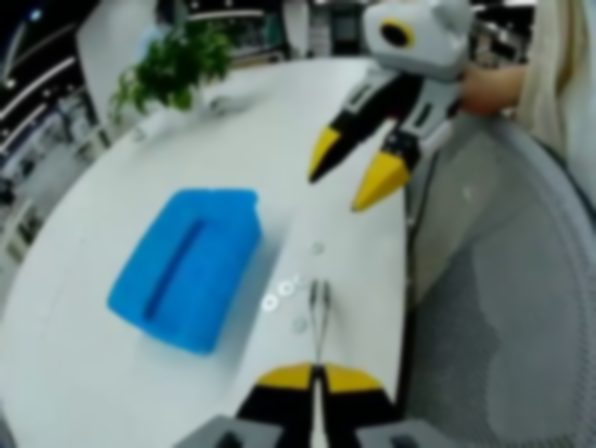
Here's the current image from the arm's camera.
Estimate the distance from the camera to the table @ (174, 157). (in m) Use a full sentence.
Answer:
The table @ (174, 157) is at a depth of 0.489 m.
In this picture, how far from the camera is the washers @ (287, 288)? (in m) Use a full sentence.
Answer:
Seen from the camera, the washers @ (287, 288) lie at a depth of 0.222 m.
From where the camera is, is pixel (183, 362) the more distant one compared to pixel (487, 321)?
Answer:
yes
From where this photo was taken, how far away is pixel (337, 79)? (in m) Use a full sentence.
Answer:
The camera sees pixel (337, 79) at a depth of 0.795 m.
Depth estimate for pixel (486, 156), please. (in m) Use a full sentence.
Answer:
The camera is separated from pixel (486, 156) by 0.190 m.
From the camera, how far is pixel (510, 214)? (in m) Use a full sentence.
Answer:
Relative to the camera, pixel (510, 214) sits at a depth of 0.154 m.
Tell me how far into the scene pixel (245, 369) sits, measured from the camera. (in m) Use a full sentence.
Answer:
From the viewpoint of this photo, pixel (245, 369) is 0.172 m away.
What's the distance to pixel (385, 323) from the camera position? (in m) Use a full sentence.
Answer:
The distance between the lens and pixel (385, 323) is 0.182 m.
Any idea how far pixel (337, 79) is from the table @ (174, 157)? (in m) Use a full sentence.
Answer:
The distance from pixel (337, 79) to the table @ (174, 157) is 0.663 m.
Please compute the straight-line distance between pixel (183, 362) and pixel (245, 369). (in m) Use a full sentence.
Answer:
In the real scene, pixel (183, 362) and pixel (245, 369) are separated by 0.066 m, point to point.
